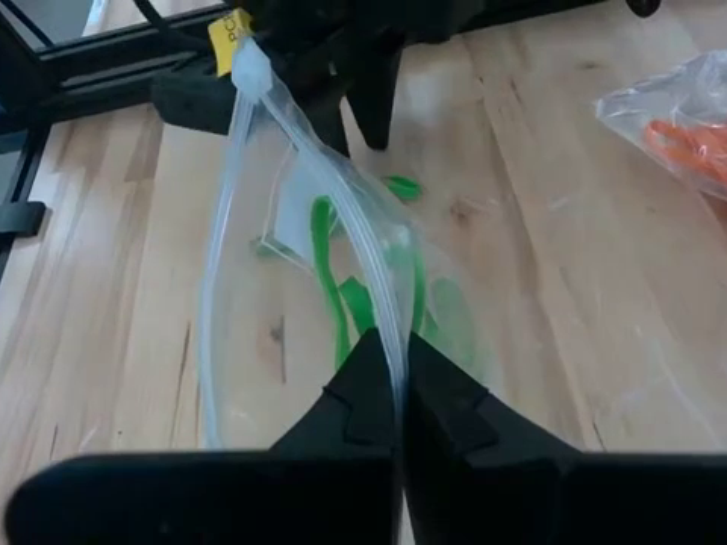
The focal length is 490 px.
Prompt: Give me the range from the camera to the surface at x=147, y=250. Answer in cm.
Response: 29.4

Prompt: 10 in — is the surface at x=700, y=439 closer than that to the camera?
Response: Yes

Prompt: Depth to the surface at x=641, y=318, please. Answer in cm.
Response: 22.5

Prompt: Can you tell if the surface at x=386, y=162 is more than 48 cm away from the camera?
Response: No

